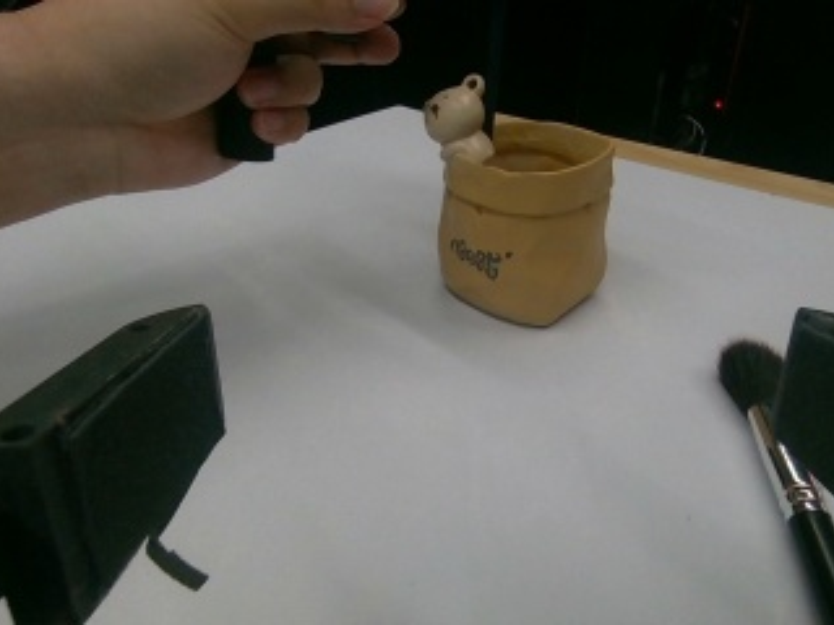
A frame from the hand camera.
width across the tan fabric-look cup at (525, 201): 75 mm
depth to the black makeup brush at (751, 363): 213 mm
